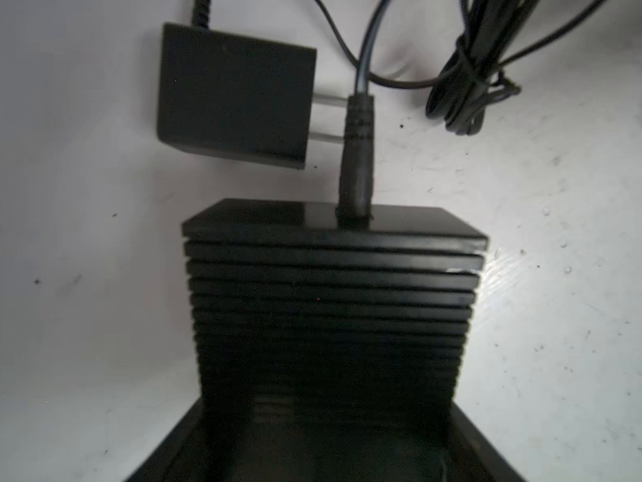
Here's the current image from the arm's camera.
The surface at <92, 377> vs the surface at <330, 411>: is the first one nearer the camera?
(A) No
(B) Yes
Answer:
A
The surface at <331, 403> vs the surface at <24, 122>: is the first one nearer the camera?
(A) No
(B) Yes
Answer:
B
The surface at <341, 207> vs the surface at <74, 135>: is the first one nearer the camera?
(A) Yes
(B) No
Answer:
A
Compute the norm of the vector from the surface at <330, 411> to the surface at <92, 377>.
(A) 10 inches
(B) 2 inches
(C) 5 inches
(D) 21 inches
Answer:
C
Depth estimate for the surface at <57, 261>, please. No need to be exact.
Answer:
4 inches.
